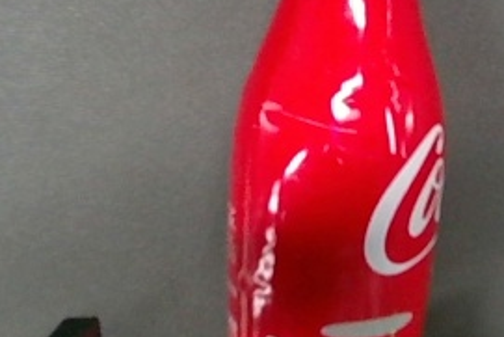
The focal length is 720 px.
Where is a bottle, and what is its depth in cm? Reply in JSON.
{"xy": [339, 138], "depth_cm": 15.1}
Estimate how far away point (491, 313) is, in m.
0.210
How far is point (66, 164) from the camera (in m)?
0.211
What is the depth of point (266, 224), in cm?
15.6
